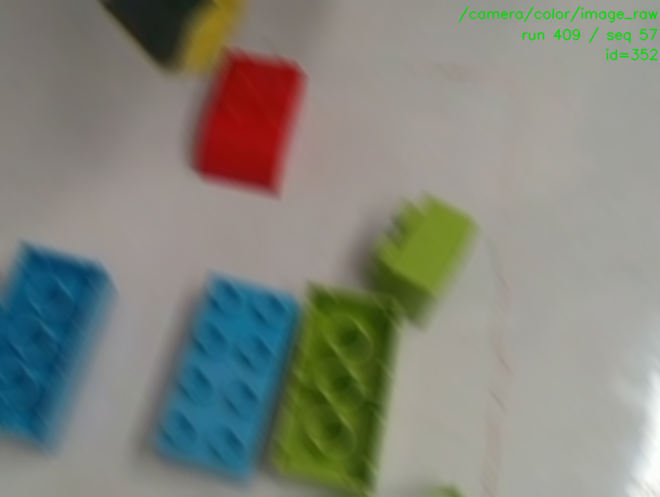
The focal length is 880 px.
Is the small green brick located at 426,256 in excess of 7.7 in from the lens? yes
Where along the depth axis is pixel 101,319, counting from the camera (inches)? ~12.1 in
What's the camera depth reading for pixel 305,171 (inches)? ~13.7 in
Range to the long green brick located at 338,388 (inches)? ~11.7 in
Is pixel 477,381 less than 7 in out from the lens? no
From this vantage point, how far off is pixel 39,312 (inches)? ~11.5 in
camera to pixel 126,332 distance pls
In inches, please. ~12.3 in
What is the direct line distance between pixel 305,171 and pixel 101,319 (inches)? ~3.9 in
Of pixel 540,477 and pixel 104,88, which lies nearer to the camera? pixel 540,477
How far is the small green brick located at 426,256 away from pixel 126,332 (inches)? ~4.3 in
